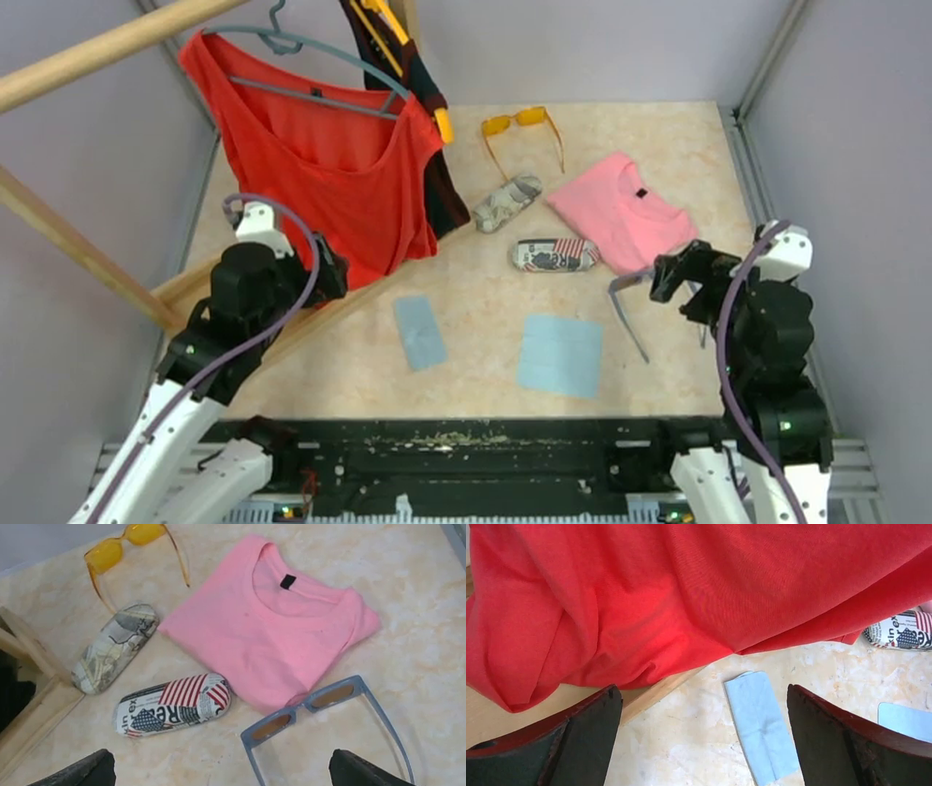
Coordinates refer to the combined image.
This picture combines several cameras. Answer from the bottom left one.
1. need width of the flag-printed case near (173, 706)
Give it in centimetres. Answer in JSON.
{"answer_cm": 6.1}
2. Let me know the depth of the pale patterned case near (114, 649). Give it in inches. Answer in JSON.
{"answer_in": 20.5}
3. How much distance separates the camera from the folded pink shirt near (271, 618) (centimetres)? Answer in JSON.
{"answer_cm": 46.9}
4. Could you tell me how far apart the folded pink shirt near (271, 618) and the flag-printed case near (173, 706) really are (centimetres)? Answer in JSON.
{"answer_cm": 16.6}
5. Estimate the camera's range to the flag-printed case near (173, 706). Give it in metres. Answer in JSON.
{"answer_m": 0.446}
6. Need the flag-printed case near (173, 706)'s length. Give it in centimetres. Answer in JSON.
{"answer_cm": 15.5}
